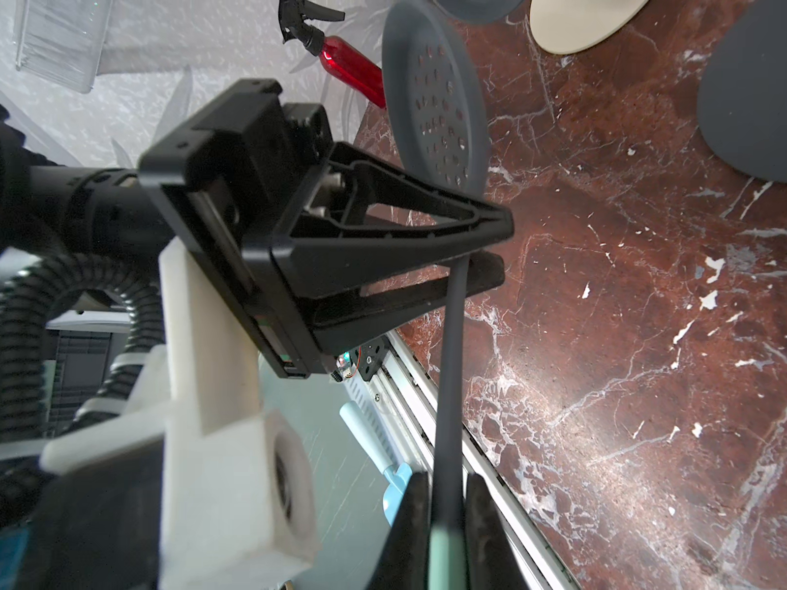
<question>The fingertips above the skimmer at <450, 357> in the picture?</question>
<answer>No.</answer>
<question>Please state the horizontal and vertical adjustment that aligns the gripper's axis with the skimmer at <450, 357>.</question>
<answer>It's 1 millimeter to the right and 24 millimeters up.</answer>
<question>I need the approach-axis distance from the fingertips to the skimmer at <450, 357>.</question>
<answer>Something like 25 millimeters.</answer>
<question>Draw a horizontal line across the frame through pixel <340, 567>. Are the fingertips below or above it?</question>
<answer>In the frame, the fingertips are above pixel <340, 567>.</answer>
